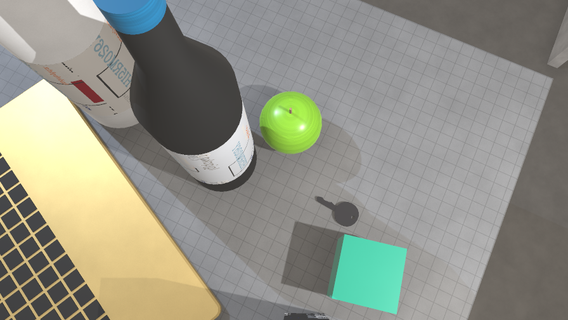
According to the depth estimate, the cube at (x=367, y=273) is 0.397 metres from the camera.
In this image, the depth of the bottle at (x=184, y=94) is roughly 0.267 metres.
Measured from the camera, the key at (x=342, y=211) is 0.467 metres away.
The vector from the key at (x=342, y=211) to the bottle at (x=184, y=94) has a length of 0.253 metres.
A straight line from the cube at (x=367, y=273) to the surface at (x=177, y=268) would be 0.191 metres long.
